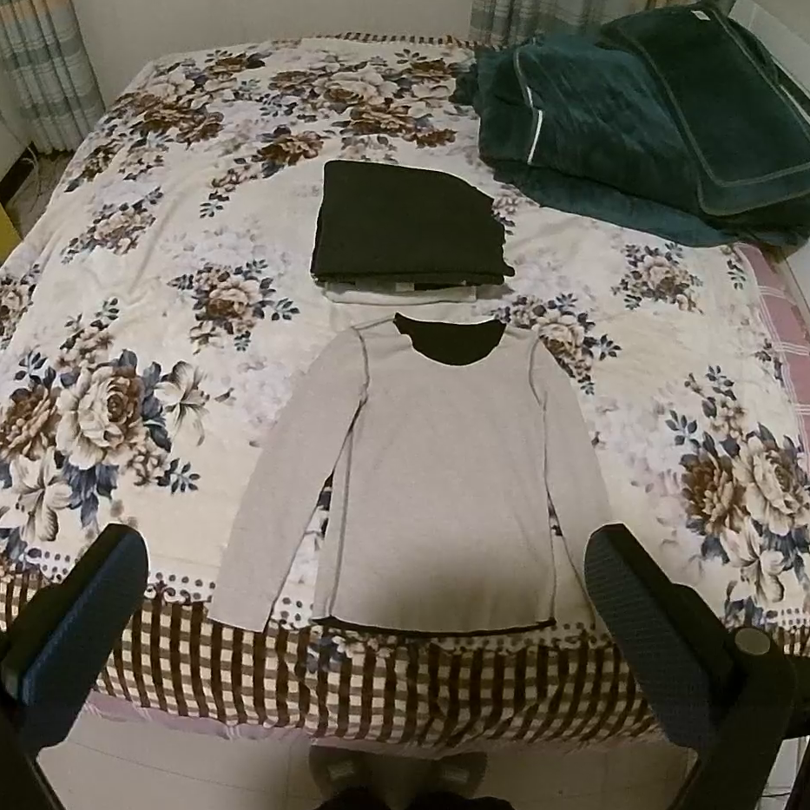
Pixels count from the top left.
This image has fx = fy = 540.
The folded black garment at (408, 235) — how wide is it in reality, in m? 0.30
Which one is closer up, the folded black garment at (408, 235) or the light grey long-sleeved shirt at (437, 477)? light grey long-sleeved shirt
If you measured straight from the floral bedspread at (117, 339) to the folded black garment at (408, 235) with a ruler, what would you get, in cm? 49
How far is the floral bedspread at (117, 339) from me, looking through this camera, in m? 0.81
